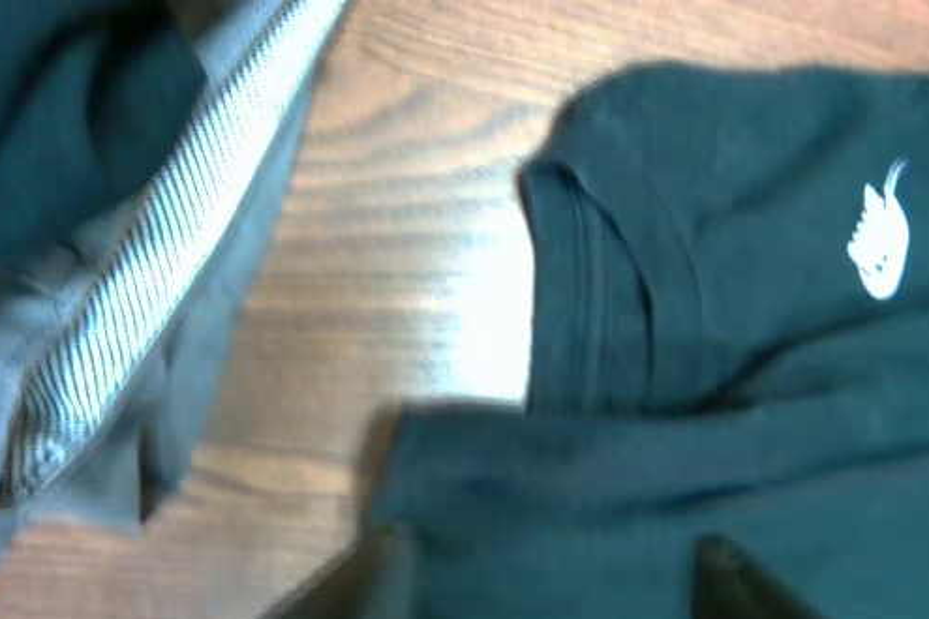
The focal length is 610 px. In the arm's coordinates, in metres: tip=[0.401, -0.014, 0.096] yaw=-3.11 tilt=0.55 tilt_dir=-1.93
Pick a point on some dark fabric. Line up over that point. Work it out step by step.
Dark fabric: at (77, 77)
Spot straight below the gripper: (477, 460)
Error right in the image ≈ -0.075 m
Error up in the image ≈ 0.074 m
Image right, in the arm's axes = (cos(yaw), sin(yaw)) = (cos(-3.11), sin(-3.11)) = (-1.000, -0.032)
Image up, in the arm's axes = (-sin(yaw), cos(yaw)) = (0.032, -1.000)
Move = error right × image right + error up × image up = -0.075 × (-1.000, -0.032) + 0.074 × (0.032, -1.000) = (0.077, -0.072) m
New position = tip + move = (0.401, -0.014) + (0.077, -0.072) = (0.478, -0.086) m
Length of the move = √(0.077² + (-0.072)²) = 0.105 m
Lined up before the move (within 0.02 m)? 0.105 ≥ 0.02, so no
